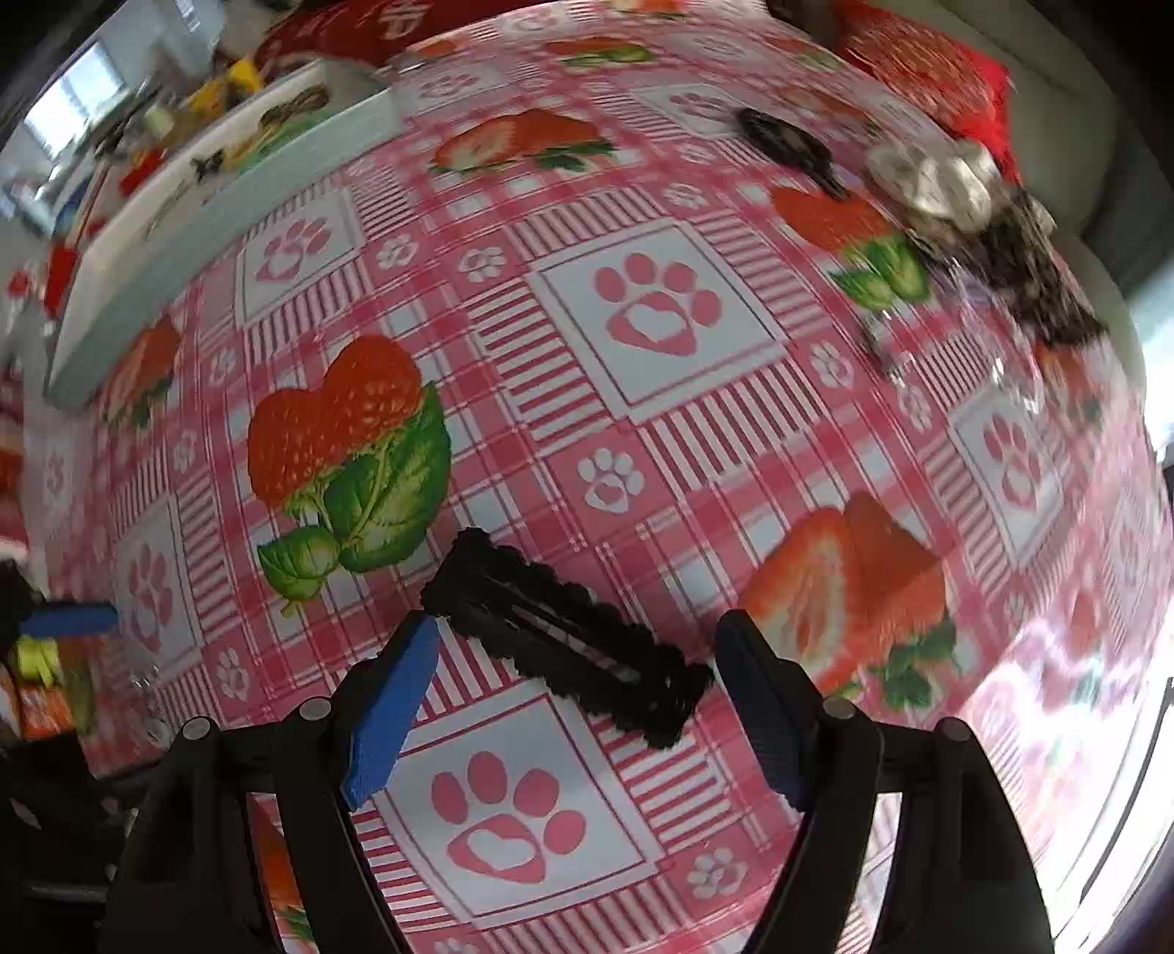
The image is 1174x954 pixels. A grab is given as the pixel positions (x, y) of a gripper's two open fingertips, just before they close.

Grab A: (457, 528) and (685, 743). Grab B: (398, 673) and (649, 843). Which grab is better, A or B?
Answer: A

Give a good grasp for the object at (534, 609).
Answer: [[440, 547], [699, 726]]

